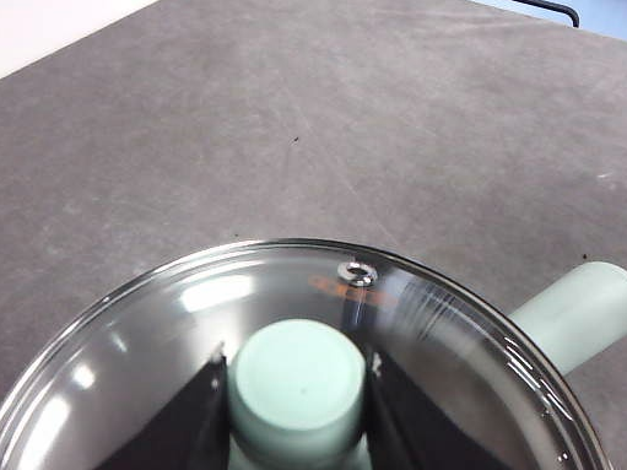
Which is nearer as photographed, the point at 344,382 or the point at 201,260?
the point at 344,382

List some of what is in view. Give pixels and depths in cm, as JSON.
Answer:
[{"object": "lid", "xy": [141, 369], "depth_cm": 16.2}]

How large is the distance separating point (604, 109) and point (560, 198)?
0.517 feet

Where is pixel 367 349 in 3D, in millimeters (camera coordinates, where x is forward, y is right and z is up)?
(168, 16, -34)

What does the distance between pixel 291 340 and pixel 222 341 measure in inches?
2.48

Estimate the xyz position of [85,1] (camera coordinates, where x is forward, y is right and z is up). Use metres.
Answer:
(0.594, -0.245, 0.250)

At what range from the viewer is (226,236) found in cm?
40.1

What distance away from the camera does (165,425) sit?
0.087 m

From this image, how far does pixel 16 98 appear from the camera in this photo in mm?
512

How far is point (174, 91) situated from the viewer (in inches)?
21.12

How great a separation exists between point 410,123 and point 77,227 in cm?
30.2

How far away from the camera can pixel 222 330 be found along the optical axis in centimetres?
17.1

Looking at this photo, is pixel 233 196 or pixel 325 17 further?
pixel 325 17

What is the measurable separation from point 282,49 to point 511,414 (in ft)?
1.720

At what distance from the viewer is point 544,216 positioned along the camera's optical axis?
1.421ft

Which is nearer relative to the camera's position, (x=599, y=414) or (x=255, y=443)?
(x=255, y=443)

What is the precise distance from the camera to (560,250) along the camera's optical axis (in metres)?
0.408

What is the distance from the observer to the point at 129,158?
1.507 feet
